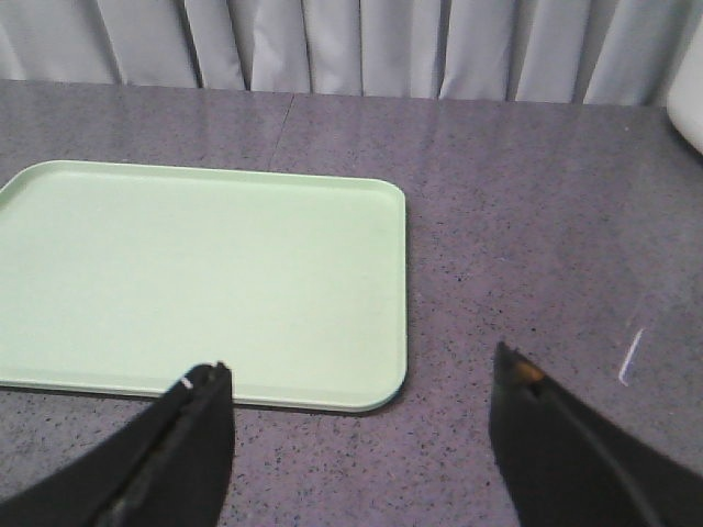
### The spot at (x=395, y=38) or the spot at (x=634, y=232), farther from camera?
the spot at (x=395, y=38)

### Pick the farther one: the spot at (x=274, y=445) or the spot at (x=456, y=354).
the spot at (x=456, y=354)

### What's the camera's distance to the spot at (x=221, y=80)? Roughly is fine.
737 mm

### The spot at (x=90, y=90) and the spot at (x=119, y=175): which one is nearer to the camera?
the spot at (x=119, y=175)

### Give me the direct distance from the spot at (x=395, y=38) to the spot at (x=634, y=232). Roughly is fine.
374 mm

